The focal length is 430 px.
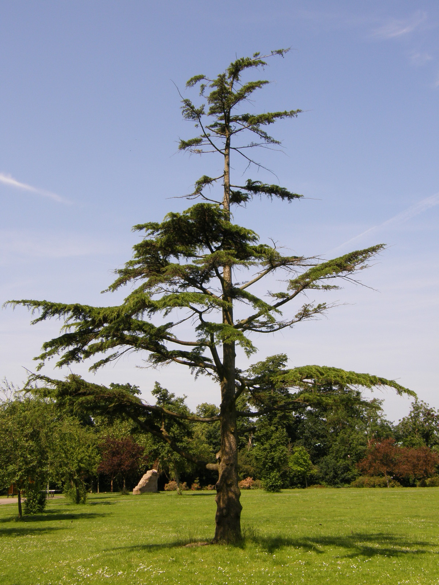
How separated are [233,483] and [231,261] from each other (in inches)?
217

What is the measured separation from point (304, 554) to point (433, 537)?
5.40 metres

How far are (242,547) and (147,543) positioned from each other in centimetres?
365

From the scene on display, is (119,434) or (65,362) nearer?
(65,362)

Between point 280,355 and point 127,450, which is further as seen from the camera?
point 127,450

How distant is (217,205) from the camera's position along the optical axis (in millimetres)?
10922

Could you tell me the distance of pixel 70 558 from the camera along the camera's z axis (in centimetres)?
1090

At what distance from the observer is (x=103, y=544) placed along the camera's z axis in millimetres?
13039

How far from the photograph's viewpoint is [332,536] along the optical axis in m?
13.1

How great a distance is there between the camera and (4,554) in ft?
39.9

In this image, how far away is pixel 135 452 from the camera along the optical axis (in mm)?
41750

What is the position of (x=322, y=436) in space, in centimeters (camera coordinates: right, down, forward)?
(1216, 1705, 5053)

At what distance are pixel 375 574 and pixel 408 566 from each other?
1.10m

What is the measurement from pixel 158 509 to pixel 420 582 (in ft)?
64.1

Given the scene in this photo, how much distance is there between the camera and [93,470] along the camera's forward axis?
95.8 feet

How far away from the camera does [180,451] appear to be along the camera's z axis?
11.2 metres

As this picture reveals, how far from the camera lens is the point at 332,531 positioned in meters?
14.4

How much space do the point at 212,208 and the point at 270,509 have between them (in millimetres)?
18786

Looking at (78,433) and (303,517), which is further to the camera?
(78,433)

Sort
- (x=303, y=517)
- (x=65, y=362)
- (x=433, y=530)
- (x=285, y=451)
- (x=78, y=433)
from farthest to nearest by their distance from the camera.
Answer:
(x=285, y=451), (x=78, y=433), (x=303, y=517), (x=433, y=530), (x=65, y=362)

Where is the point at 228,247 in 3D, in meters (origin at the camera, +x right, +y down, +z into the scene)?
(0.26, -1.28, 12.11)

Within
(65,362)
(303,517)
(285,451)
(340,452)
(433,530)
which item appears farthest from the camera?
(340,452)

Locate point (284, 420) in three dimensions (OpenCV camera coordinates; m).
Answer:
(1.91, 3.76, 12.58)
